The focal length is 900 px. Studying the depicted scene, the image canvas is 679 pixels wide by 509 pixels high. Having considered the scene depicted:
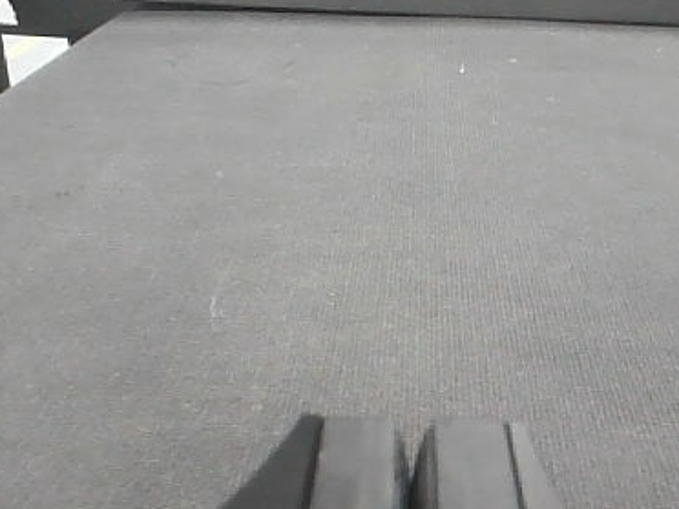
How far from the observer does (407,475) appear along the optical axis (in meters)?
0.105

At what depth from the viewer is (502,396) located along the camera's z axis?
1.114 ft

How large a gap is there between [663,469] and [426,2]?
0.807 meters

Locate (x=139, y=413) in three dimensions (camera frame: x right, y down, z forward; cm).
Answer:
(-7.3, 5.8, 33.2)

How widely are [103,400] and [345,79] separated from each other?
472 mm

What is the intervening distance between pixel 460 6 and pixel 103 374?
775 mm

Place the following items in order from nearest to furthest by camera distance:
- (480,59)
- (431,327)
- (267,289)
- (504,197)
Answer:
(431,327) < (267,289) < (504,197) < (480,59)

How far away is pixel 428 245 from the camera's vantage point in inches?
18.33

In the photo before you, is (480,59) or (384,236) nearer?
(384,236)

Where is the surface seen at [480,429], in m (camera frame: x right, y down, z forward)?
(0.018, 0.023, 0.115)

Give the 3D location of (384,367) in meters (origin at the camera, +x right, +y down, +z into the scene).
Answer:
(0.018, 0.045, 0.358)

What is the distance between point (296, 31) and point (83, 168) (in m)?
0.418

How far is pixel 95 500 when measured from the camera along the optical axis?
28.8 cm

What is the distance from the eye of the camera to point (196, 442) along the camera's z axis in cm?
31.5

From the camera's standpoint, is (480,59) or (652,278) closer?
(652,278)

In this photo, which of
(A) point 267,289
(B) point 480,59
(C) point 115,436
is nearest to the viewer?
(C) point 115,436

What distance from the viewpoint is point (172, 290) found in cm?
42.0

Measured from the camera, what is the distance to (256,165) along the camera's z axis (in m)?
0.571

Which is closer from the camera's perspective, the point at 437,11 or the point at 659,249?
the point at 659,249

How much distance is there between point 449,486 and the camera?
9.8 cm

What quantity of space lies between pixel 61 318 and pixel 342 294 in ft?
0.402

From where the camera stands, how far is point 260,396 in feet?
1.115

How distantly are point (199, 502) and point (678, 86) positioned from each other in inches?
23.79
